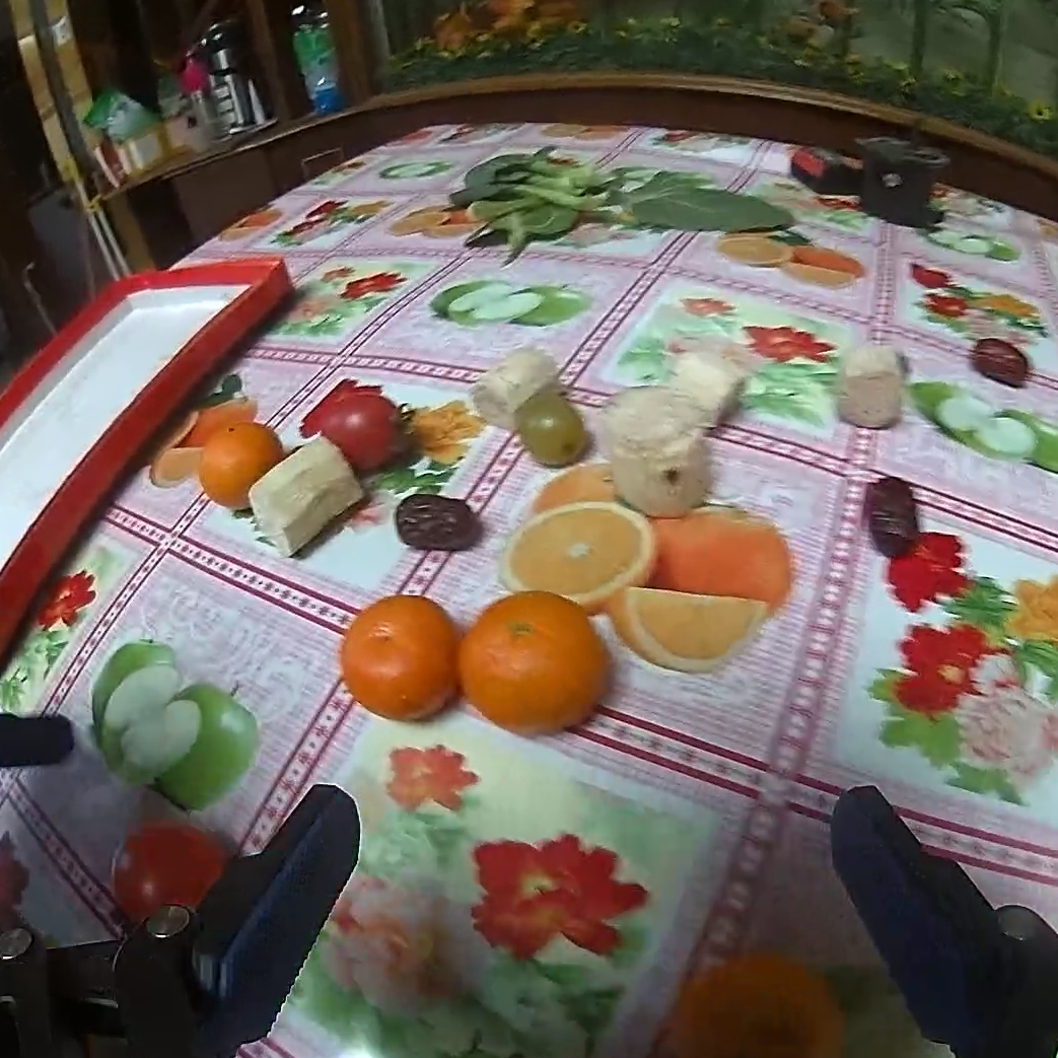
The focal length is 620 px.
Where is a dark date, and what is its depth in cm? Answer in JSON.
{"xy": [423, 520], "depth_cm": 18.7}
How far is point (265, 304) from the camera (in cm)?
29.4
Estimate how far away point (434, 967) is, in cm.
12.9
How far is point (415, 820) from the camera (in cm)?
15.1
